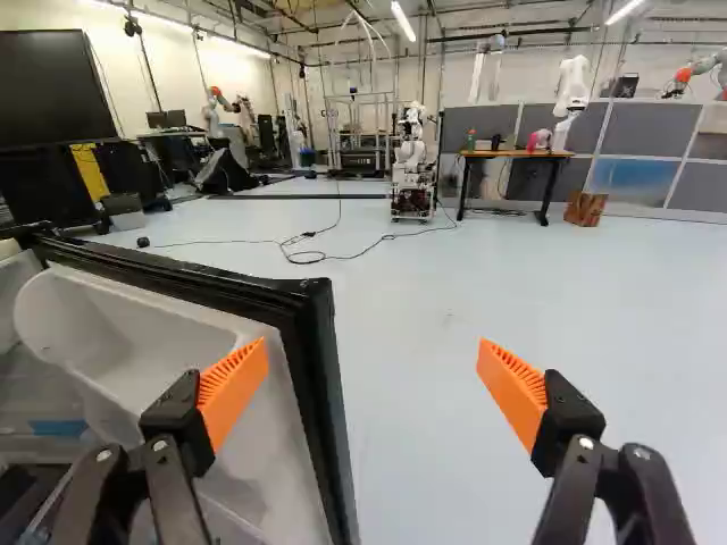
<question>Using depth, how far is the spot at (275, 145) from the spot at (349, 240) in m?</question>
<answer>Around 6.76 m, point to point.</answer>
<question>Distance from the spot at (464, 313) to the spot at (608, 58) in m?</question>
<answer>Roughly 8.41 m.</answer>
<question>Give me the direct distance from the spot at (393, 503) to the spot at (679, 182). Report lengths in m.</question>
<answer>About 4.30 m apart.</answer>
<question>From the camera's point of view, is the spot at (464, 313) more than 0.7 m away? Answer yes or no.</question>
<answer>Yes</answer>
<question>How much further from the camera does the spot at (679, 182) appear to be than the spot at (393, 503) in m?</question>
<answer>About 2.11 m.</answer>
<question>What's the depth of the spot at (349, 240) in this frame in m?</question>
<answer>It's roughly 2.70 m from the lens.</answer>
<question>Would you say the spot at (275, 145) sits under 10 m away from the camera? Answer yes or no.</question>
<answer>Yes</answer>
